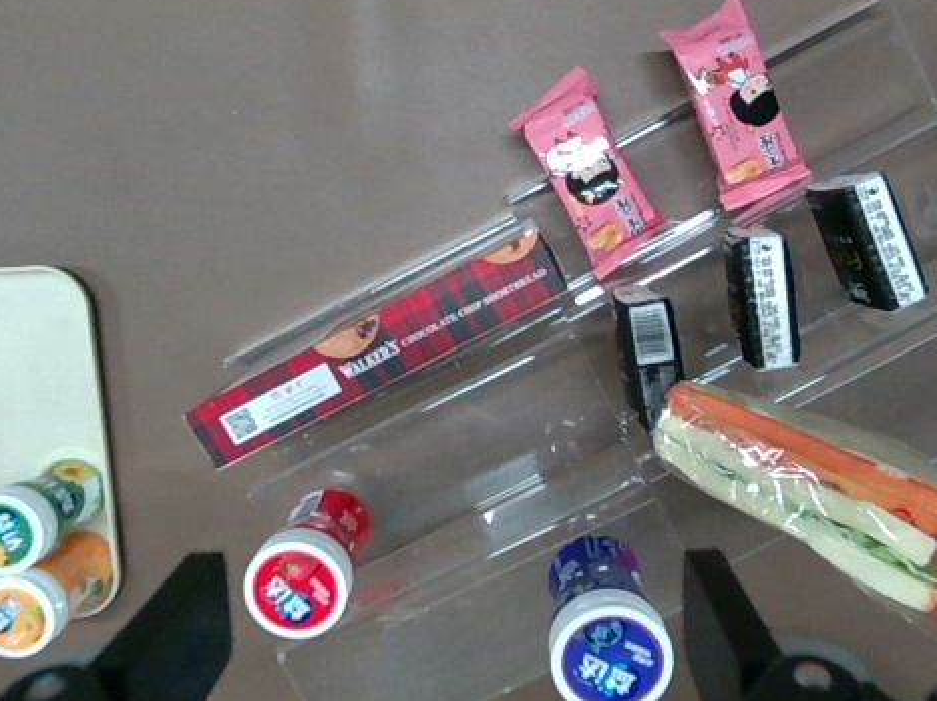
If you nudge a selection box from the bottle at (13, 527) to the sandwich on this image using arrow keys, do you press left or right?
right
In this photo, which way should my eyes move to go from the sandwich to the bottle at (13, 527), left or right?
left
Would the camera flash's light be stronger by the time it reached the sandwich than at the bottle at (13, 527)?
yes
